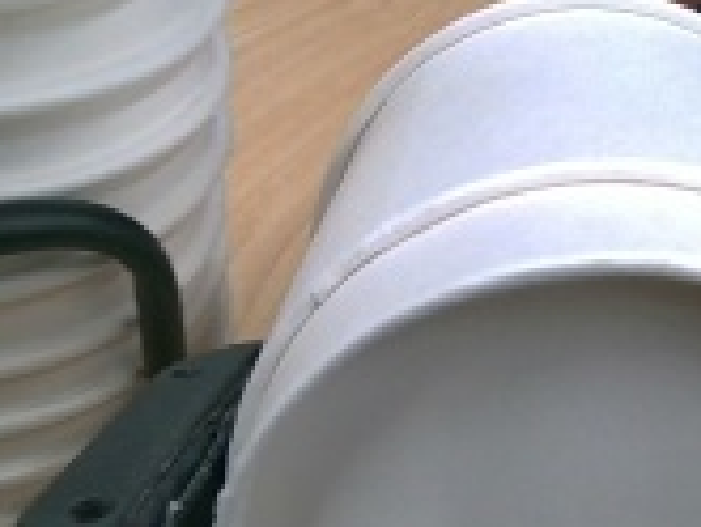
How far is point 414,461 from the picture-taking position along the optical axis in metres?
0.067

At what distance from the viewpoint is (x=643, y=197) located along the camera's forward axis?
0.208 ft

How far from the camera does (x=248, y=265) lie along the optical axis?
0.304 meters

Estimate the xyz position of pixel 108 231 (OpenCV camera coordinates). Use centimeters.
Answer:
(-3.0, -0.4, 12.3)

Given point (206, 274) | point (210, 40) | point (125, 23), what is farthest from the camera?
point (206, 274)

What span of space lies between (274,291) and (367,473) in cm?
22.9

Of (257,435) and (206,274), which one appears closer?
(257,435)

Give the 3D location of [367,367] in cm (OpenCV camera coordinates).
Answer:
(0.1, 0.7, 6.5)

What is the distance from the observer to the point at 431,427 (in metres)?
0.066

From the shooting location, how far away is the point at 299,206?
331 mm

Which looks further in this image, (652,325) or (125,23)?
(125,23)

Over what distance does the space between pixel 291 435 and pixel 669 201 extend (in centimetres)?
3.2

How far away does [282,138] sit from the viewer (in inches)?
14.24

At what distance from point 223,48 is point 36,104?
42 millimetres

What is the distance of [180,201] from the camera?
142mm

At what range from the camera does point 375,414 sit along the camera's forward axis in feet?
0.217

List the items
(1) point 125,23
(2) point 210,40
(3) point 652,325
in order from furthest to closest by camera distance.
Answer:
(2) point 210,40 → (1) point 125,23 → (3) point 652,325

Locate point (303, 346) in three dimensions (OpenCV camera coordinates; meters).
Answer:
(-0.003, 0.006, 0.067)

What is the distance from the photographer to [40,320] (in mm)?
134

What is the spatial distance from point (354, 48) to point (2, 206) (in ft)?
1.047

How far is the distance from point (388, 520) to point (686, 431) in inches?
0.91

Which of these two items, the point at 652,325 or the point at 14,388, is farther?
the point at 14,388
